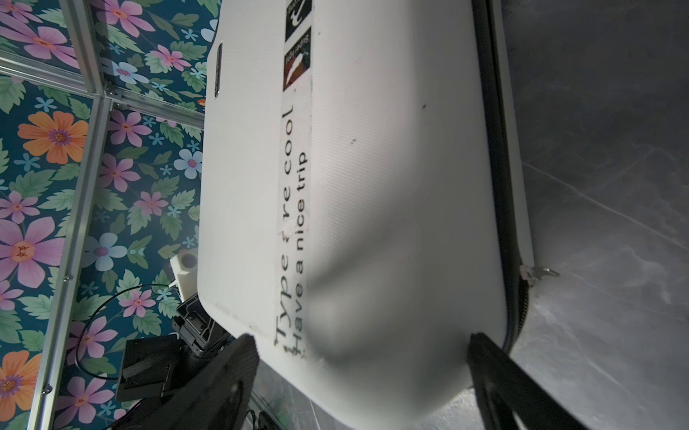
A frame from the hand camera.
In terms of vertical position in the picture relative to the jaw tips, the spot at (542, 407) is further down.
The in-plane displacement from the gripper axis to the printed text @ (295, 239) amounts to 2.8 cm left and 2.5 cm up.
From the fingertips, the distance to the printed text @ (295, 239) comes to 5.0 cm.
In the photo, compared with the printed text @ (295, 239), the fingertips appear lower.
